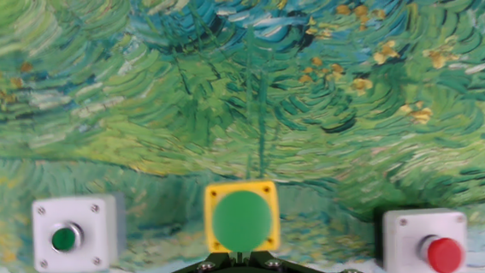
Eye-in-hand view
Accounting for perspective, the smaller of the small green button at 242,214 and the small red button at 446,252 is the small red button.
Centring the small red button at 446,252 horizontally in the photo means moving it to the left.
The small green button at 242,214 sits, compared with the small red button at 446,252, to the left in the photo.
